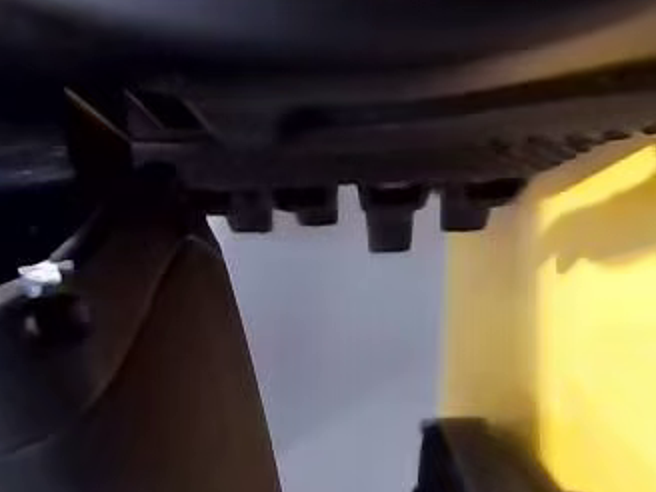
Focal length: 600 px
The distance between the lens and pixel (365,157) is 73 mm.
The z-distance from the camera to pixel (483,265) is 97 mm.
From the viewpoint of this photo, pixel (71,233) is 58 mm away.
In the depth comparison of pixel (531,67) and pixel (531,489), the closer one is pixel (531,67).
Of pixel (387,111) and pixel (557,419), the lower depth value goes to pixel (387,111).
The straight-line distance between pixel (531,67) and pixel (483,265) is 45 mm.
Measured point to point, pixel (387,111) and pixel (365,157) are 11 mm apart.
